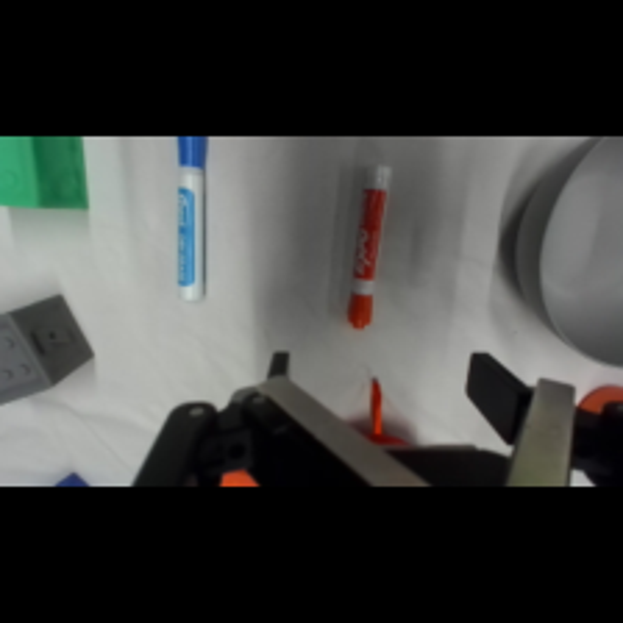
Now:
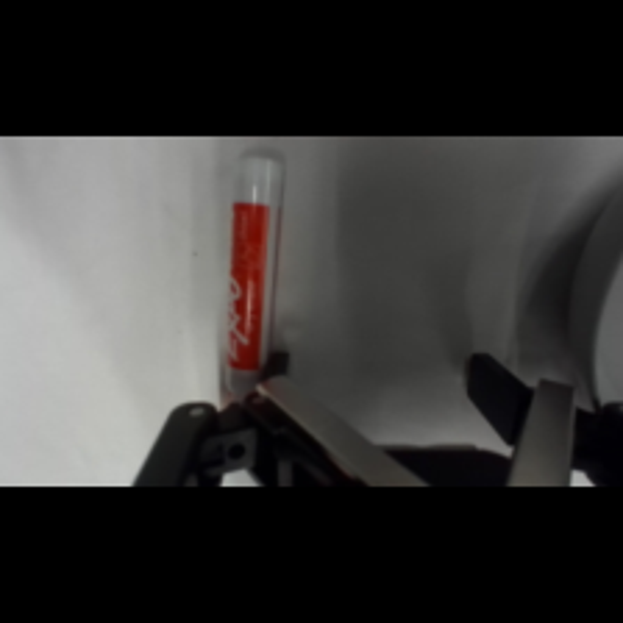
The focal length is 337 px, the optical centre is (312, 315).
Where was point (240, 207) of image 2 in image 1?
[370, 190]
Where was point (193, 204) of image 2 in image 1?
[338, 189]
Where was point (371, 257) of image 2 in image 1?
[432, 219]
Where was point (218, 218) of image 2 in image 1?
[351, 197]
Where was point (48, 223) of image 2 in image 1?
[261, 200]
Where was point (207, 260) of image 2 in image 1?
[343, 220]
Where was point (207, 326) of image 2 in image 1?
[340, 258]
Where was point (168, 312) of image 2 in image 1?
[320, 250]
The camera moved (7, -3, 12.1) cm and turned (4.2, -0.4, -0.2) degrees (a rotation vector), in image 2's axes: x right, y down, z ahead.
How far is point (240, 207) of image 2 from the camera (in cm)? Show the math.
In image 1: (370, 190)
Lens distortion: small
With the camera's turn undone = (370, 190) rotated by (-4.2, 0.4, 0.2) degrees = (371, 217)
Shift in x = 371 - 240 = 131 px
Pixels from centre = 371 - 312 = 59 px
Depth = (focal length * move right - pixels from centre * move ahead) / shift = (337 * 7 - 59 * 12.1) / 131 = (2359 - 713.9) / 131 = 1645.1 / 131 = 12.6 cm
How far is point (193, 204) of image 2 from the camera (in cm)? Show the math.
In image 1: (338, 189)
Lens distortion: small
With the camera's turn undone = (338, 189) rotated by (-4.2, 0.4, 0.2) degrees = (340, 216)
Shift in x = 340 - 193 = 147 px
Pixels from centre = 340 - 312 = 28 px
Depth = (focal length * move right - pixels from centre * move ahead) / shift = (337 * 7 - 28 * 12.1) / 147 = (2359 - 338.8) / 147 = 2020.2 / 147 = 13.7 cm
